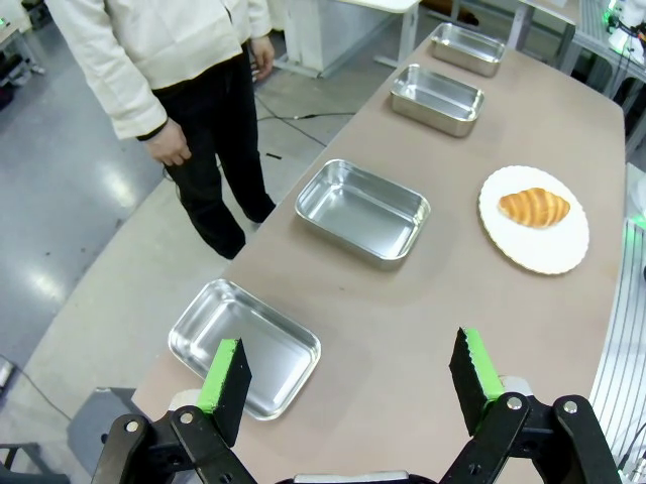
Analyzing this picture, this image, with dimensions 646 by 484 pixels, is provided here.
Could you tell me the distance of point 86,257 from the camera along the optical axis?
1.648 m

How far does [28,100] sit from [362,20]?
3177mm

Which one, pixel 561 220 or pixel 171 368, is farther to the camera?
pixel 561 220

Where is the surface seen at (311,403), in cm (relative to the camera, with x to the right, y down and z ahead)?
(-1.5, 20.8, 45.6)

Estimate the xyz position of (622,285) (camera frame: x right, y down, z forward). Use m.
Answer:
(0.687, 0.088, 0.637)

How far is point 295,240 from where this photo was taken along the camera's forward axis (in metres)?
0.577

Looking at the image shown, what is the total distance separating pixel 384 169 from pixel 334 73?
6.033ft

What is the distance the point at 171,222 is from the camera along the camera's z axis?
1719mm

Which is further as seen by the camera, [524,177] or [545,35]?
[545,35]

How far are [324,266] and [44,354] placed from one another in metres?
1.698

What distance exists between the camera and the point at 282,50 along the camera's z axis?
2360 mm

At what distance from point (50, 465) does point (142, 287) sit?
101.7 cm

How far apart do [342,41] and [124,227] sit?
1746mm

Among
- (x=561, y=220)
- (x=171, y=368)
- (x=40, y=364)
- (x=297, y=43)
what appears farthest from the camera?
(x=297, y=43)

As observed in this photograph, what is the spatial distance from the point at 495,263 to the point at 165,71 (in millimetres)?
749

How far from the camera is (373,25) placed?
231.1 centimetres

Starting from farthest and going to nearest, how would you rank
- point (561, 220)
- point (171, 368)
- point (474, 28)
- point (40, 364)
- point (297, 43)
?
1. point (474, 28)
2. point (297, 43)
3. point (40, 364)
4. point (561, 220)
5. point (171, 368)

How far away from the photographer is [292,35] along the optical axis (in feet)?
6.698

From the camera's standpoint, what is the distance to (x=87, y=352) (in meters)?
1.408

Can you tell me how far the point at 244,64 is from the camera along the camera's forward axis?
0.903 metres

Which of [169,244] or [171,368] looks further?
[169,244]

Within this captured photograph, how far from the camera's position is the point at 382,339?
49.6cm

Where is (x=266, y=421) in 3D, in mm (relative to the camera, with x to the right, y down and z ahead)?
(-74, 232, 445)
